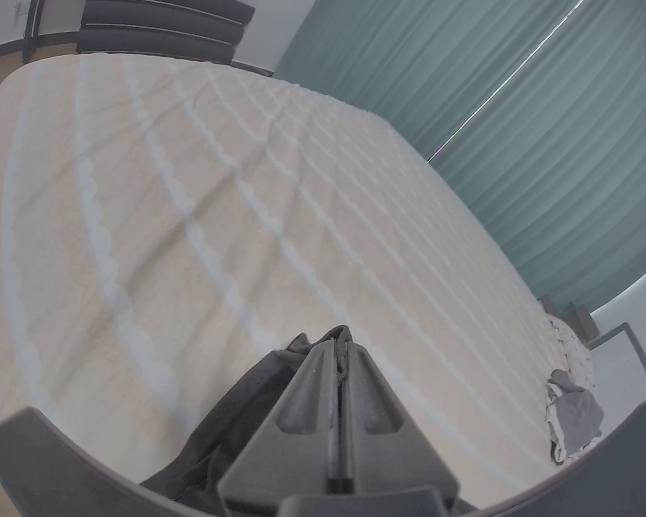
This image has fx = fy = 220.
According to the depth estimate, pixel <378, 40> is 109.0 cm from the camera.
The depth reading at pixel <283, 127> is 35.7 cm.
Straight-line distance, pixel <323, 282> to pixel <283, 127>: 29.6 cm.
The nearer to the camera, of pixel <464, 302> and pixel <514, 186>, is pixel <464, 302>.
